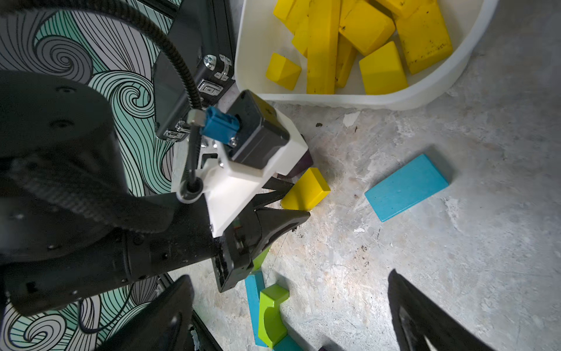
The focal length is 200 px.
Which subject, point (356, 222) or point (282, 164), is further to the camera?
point (356, 222)

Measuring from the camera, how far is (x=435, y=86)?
0.12m

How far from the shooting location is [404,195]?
0.553 feet

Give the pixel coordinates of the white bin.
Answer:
(425, 100)

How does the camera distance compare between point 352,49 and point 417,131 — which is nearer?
point 417,131

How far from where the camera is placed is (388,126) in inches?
7.58

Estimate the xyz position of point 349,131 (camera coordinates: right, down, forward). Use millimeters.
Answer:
(71, -44, 220)

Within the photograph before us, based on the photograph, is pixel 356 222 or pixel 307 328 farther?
pixel 307 328

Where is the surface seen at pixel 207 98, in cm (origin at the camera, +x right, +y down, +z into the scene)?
(-15.6, -14.0, 39.6)

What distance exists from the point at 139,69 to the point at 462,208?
75.8 centimetres

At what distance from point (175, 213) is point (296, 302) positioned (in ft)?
0.66

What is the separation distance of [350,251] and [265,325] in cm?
15.0

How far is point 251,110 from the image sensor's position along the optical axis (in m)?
0.10

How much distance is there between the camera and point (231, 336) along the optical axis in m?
0.35

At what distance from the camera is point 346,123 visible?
0.728 feet

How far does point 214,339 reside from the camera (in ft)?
1.30

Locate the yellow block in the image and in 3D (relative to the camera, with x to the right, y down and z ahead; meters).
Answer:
[306,189], at (0.022, 0.016, 0.211)

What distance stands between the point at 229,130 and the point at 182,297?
0.249ft

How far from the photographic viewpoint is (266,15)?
0.26 meters
